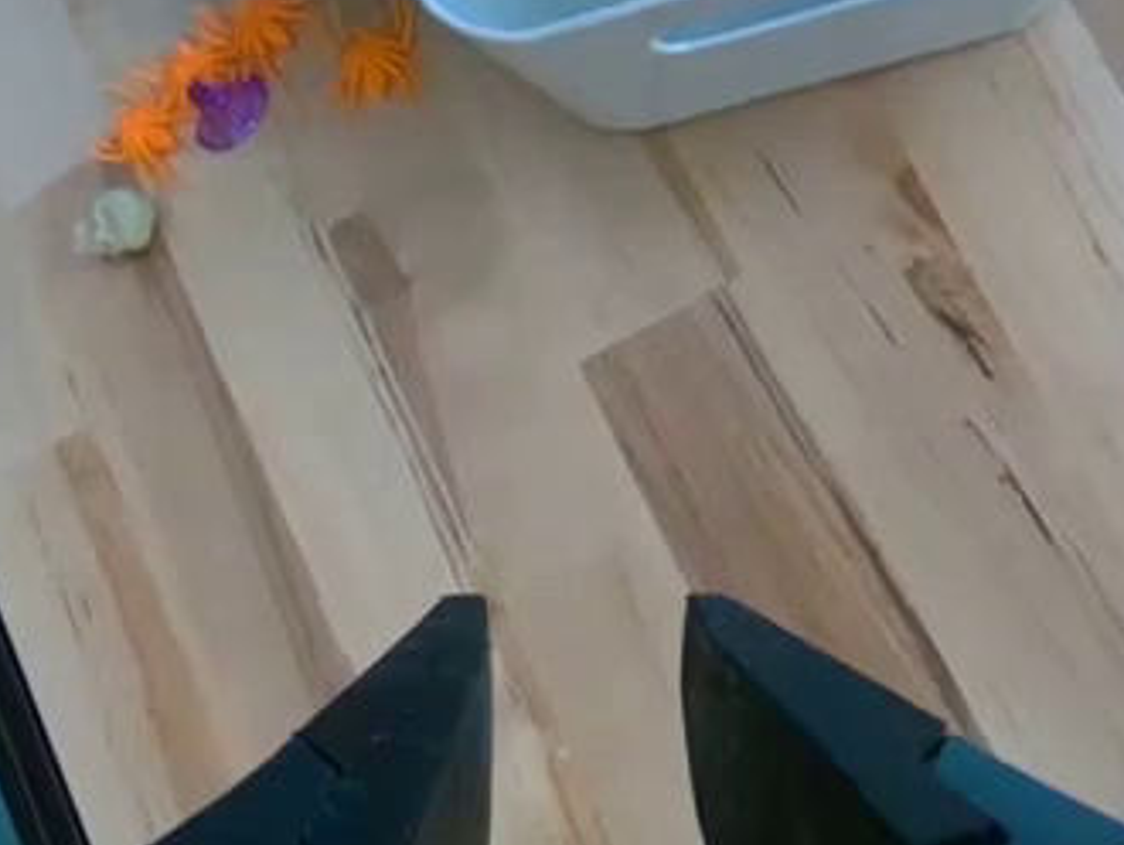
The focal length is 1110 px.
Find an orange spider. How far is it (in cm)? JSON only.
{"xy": [141, 144], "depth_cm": 30.3}
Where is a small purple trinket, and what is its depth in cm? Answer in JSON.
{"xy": [229, 103], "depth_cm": 29.7}
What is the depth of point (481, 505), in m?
0.276
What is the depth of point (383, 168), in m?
0.286
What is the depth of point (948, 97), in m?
0.246
